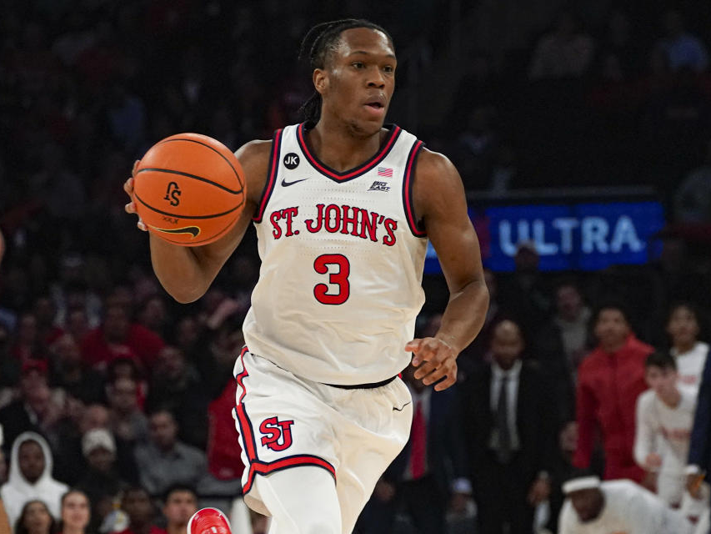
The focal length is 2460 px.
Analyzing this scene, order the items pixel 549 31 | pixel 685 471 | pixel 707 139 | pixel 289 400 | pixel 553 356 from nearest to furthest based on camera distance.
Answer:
pixel 289 400 → pixel 685 471 → pixel 553 356 → pixel 707 139 → pixel 549 31

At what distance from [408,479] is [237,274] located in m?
5.04

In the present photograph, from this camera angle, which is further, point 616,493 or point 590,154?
point 590,154

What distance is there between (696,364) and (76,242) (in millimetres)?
9325

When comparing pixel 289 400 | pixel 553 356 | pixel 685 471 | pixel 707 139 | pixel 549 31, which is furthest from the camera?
pixel 549 31

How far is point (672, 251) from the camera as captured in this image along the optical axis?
763 inches

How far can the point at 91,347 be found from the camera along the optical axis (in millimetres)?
19663

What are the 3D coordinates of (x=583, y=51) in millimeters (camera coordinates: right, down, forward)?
(2346, -2221, 25346)

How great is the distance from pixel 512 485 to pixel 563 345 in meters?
2.01

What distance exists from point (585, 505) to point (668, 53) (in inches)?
412

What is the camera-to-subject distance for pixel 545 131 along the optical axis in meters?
24.4

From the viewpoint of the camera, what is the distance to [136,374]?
1856 centimetres

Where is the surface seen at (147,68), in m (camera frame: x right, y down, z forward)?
(-2.40, -2.29, 28.35)

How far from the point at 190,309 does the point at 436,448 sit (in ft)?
18.5

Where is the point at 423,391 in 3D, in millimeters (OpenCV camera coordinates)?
(464, 857, 16907)

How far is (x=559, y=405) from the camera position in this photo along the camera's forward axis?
17022mm

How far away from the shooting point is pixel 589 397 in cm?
1620

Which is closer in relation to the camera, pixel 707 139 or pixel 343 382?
pixel 343 382

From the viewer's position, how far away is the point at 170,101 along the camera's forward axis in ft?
88.6

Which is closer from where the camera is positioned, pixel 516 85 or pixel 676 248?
pixel 676 248

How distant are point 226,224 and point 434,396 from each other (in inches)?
351

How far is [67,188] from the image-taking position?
25322mm

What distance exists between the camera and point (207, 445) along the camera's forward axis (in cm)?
1764
